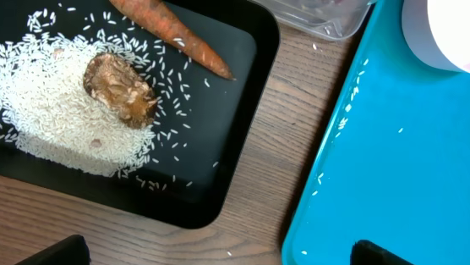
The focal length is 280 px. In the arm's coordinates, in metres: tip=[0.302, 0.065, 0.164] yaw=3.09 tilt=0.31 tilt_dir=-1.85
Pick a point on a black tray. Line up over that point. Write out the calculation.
Black tray: at (233, 24)
Going straight down, the gripper lands at: (206, 162)
Offset right in the image ≈ 0.024 m
Offset up in the image ≈ 0.123 m
Image right, in the arm's axes = (cos(yaw), sin(yaw)) = (cos(3.09), sin(3.09)) = (-0.999, 0.052)
Image up, in the arm's axes = (-sin(yaw), cos(yaw)) = (-0.052, -0.999)
Move = offset right × image right + offset up × image up = 0.024 × (-0.999, 0.052) + 0.123 × (-0.052, -0.999) = (-0.030, -0.122) m
Goal = tip + move = (0.302, 0.065) + (-0.030, -0.122) = (0.272, -0.057) m
Length of the move = √((-0.030)² + (-0.122)²) = 0.126 m
Lined up already (within 0.02 m)? 0.126 ≥ 0.02, so no
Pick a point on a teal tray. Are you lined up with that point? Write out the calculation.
Teal tray: at (397, 193)
Going straight down, the gripper lands at: (206, 162)
Offset right in the image ≈ 0.198 m
Offset up in the image ≈ -0.034 m
Image right, in the arm's axes = (cos(yaw), sin(yaw)) = (cos(3.09), sin(3.09)) = (-0.999, 0.052)
Image up, in the arm's axes = (-sin(yaw), cos(yaw)) = (-0.052, -0.999)
Move = offset right × image right + offset up × image up = 0.198 × (-0.999, 0.052) + (-0.034) × (-0.052, -0.999) = (-0.196, 0.044) m
Goal = tip + move = (0.302, 0.065) + (-0.196, 0.044) = (0.106, 0.109) m
Length of the move = √((-0.196)² + 0.044²) = 0.201 m
Lined up (within 0.02 m)? 0.201 ≥ 0.02, so no
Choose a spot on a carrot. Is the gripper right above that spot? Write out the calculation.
Carrot: at (150, 13)
Going straight down, the gripper lands at: (206, 162)
Offset right in the image ≈ -0.044 m
Offset up in the image ≈ 0.124 m
Image right, in the arm's axes = (cos(yaw), sin(yaw)) = (cos(3.09), sin(3.09)) = (-0.999, 0.052)
Image up, in the arm's axes = (-sin(yaw), cos(yaw)) = (-0.052, -0.999)
Move = offset right × image right + offset up × image up = -0.044 × (-0.999, 0.052) + 0.124 × (-0.052, -0.999) = (0.038, -0.126) m
Goal = tip + move = (0.302, 0.065) + (0.038, -0.126) = (0.340, -0.061) m
Length of the move = √(0.038² + (-0.126)²) = 0.132 m
Lined up (within 0.02 m)? 0.132 ≥ 0.02, so no
